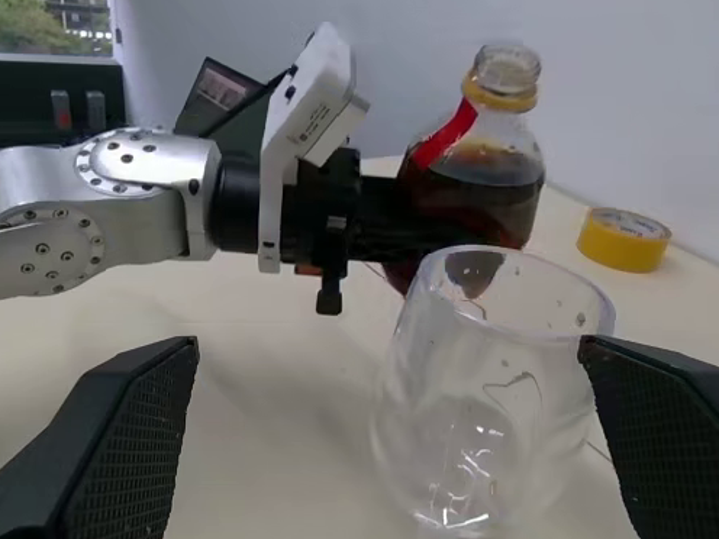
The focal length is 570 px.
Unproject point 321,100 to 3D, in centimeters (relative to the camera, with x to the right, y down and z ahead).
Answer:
(-1.6, -7.0, 23.8)

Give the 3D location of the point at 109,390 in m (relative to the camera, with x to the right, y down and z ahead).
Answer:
(-0.033, 0.016, 0.072)

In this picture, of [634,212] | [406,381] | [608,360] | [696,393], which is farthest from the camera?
[634,212]

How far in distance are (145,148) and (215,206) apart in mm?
44

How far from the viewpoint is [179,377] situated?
9.3 cm

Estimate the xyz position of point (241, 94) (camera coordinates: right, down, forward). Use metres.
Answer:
(-0.182, -0.267, 0.875)

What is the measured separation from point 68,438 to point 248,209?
0.737 feet

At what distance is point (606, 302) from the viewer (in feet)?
0.611

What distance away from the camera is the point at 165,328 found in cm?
41.7

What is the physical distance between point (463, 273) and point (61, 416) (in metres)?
0.158

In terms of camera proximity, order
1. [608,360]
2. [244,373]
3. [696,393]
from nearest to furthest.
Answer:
1. [696,393]
2. [608,360]
3. [244,373]

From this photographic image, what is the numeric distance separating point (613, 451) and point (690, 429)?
23mm

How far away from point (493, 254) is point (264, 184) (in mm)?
116

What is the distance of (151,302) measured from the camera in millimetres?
442

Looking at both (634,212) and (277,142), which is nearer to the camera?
(277,142)

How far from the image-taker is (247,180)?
0.928 feet

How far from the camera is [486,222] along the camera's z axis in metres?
0.285

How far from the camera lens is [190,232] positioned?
283mm

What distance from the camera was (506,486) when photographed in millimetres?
185

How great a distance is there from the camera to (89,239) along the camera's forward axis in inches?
10.30

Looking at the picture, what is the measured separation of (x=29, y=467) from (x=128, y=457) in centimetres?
1.2

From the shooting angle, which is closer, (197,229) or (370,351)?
(197,229)

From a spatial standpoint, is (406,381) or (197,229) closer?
(406,381)
